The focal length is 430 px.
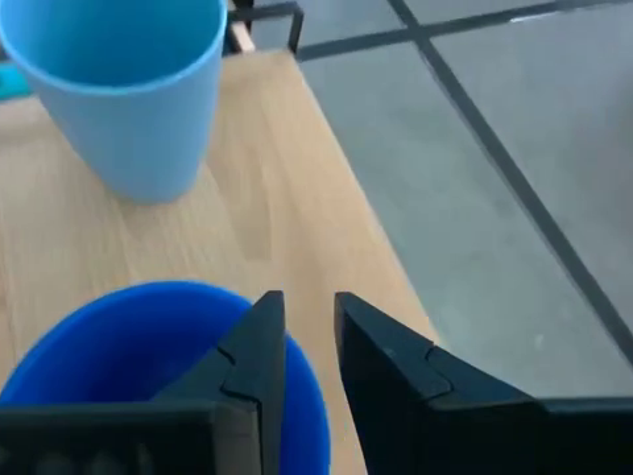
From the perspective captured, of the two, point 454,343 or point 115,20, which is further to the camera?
point 454,343

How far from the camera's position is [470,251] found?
1.469 metres

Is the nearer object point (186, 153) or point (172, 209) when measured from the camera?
point (186, 153)

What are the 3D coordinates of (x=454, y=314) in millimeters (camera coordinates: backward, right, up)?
(-1360, 419, -237)

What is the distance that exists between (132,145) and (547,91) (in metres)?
2.108

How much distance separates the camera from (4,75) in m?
0.363

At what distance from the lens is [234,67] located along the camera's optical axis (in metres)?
0.279

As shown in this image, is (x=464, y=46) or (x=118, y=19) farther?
(x=464, y=46)

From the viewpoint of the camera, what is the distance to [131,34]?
18.4 centimetres

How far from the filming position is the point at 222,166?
0.810ft

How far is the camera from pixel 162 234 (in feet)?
0.729

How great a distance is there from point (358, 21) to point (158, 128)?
6.280 ft

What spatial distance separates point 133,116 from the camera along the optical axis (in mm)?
147

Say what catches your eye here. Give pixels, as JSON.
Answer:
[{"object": "royal-blue mug", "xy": [123, 350]}]

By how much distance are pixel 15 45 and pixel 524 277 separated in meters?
1.559

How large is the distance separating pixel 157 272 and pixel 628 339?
5.494 feet

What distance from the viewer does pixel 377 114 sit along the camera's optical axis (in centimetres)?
163.9

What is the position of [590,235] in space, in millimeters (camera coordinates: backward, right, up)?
(-1609, 970, 7)
